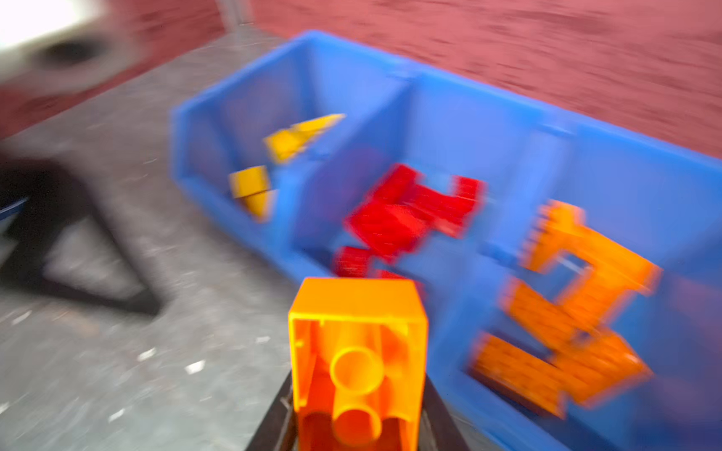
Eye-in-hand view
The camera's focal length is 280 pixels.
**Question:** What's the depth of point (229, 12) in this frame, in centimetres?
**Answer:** approximately 65.3 centimetres

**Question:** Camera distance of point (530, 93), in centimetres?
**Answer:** approximately 41.6 centimetres

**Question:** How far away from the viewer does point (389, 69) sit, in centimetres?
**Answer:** approximately 32.4 centimetres

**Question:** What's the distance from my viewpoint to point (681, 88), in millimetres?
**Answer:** approximately 324 millimetres

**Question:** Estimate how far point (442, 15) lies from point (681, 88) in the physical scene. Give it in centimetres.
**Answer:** approximately 29.1 centimetres

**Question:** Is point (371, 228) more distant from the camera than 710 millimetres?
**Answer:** no

